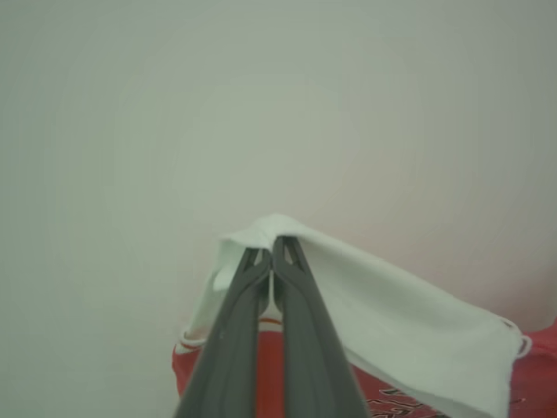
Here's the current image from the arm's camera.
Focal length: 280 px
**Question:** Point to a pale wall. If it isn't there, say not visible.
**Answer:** 100,115

